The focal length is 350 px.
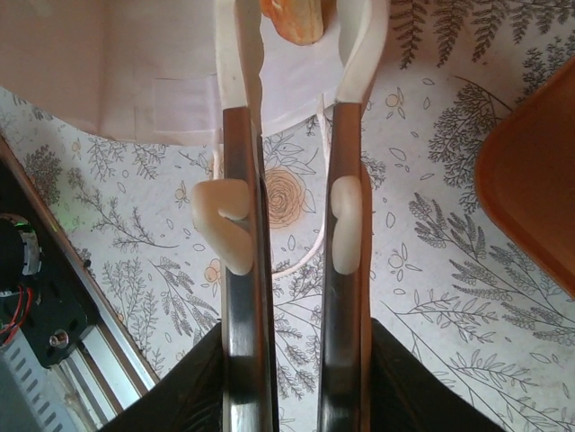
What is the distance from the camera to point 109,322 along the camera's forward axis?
276 millimetres

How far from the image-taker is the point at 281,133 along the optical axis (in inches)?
9.02

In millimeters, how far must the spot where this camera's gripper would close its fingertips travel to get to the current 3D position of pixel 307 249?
127

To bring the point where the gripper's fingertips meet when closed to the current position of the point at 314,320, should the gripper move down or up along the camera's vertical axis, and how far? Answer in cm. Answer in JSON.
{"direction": "down", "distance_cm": 3.1}

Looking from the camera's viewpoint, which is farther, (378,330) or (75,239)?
(75,239)

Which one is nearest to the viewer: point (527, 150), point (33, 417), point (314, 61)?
point (527, 150)

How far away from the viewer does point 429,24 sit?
19.8cm

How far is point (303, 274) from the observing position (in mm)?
222

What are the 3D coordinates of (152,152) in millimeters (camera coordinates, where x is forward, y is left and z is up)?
(267, 104, 51)

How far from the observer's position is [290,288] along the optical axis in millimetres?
225

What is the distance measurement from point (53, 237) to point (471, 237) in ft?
1.05

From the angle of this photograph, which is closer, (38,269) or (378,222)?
(378,222)

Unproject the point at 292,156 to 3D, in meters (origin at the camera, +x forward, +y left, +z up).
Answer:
(0.226, -0.002, 0.041)

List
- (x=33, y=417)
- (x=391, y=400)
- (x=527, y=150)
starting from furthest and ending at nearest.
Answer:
(x=33, y=417) → (x=527, y=150) → (x=391, y=400)

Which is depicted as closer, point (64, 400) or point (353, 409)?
point (353, 409)

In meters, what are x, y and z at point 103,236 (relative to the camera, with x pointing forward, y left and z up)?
(0.283, 0.150, -0.014)

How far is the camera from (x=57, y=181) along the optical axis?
30.3 cm

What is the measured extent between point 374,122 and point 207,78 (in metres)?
0.12

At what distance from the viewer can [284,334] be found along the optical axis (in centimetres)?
22.6

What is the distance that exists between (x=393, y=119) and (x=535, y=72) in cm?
7.4

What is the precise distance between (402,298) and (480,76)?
13.0 cm

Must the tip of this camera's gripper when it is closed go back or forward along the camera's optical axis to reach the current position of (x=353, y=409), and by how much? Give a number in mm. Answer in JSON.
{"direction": "back", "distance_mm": 22}

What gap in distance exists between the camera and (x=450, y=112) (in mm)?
194

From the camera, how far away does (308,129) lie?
22.3 cm

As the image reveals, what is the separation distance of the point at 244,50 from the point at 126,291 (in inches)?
9.48

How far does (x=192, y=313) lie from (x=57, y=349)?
12.9 centimetres

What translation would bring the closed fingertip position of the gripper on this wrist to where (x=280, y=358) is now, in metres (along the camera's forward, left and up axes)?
(0.131, 0.007, -0.058)
